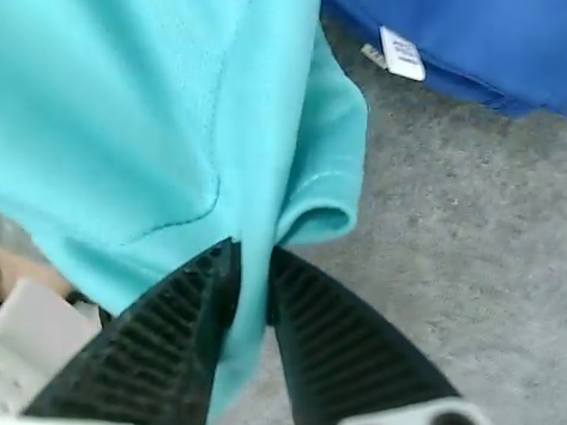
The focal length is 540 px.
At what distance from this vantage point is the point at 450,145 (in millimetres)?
247

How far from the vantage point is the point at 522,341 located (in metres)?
0.298

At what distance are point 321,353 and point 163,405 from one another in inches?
1.12

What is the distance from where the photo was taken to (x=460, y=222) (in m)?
0.263

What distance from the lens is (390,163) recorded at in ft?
0.811

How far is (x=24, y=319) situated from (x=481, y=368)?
229mm

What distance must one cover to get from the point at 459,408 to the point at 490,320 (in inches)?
8.89

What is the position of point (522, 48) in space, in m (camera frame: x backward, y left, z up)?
(-0.190, -0.084, 0.058)

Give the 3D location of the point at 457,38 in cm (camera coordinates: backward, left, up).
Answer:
(-18.6, -6.0, 6.0)

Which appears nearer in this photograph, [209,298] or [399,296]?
[209,298]

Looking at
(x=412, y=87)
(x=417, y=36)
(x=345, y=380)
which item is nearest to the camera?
(x=345, y=380)

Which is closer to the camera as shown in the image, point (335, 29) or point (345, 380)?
point (345, 380)

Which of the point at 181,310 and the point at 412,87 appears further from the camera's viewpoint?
the point at 412,87

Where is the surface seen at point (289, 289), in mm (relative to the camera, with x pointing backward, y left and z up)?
(-118, -1, -16)

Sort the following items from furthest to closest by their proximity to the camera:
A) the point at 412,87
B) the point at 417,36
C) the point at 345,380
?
the point at 412,87
the point at 417,36
the point at 345,380

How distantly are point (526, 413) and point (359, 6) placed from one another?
256mm

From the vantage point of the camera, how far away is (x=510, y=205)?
26.4 centimetres

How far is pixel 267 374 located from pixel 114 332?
199 millimetres

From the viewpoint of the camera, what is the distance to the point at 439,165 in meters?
0.251

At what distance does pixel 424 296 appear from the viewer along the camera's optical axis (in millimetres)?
276

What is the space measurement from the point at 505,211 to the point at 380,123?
3.13 inches

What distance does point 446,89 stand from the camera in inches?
8.01

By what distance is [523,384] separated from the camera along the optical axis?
1.013 ft
